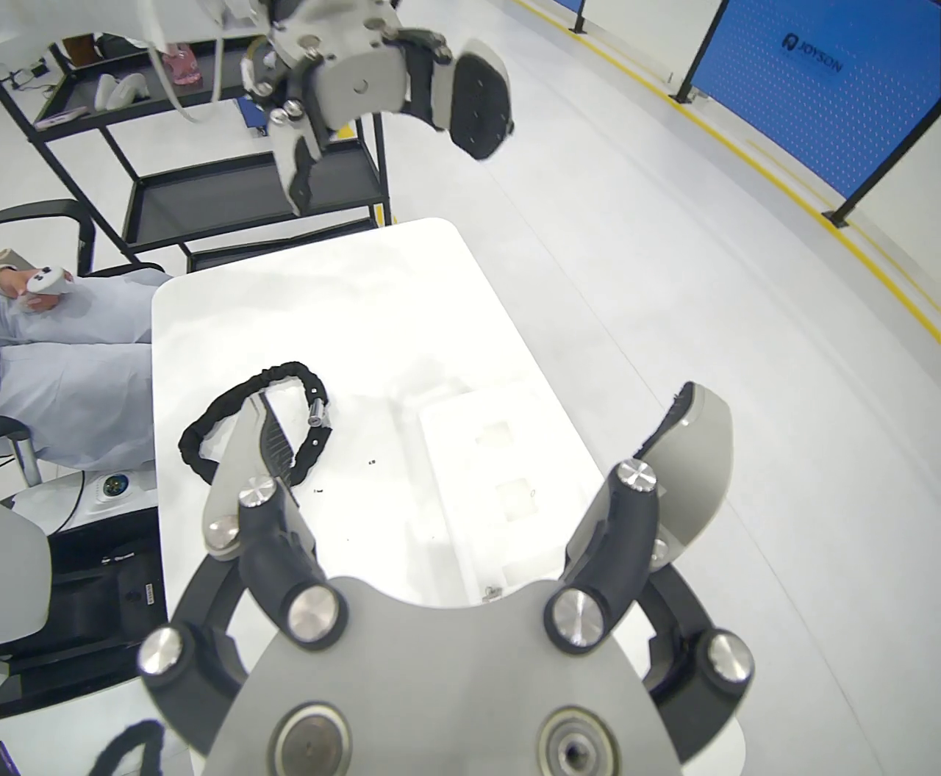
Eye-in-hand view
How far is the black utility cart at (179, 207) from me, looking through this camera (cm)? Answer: 101.1
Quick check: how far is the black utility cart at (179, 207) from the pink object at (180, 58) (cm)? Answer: 40.9
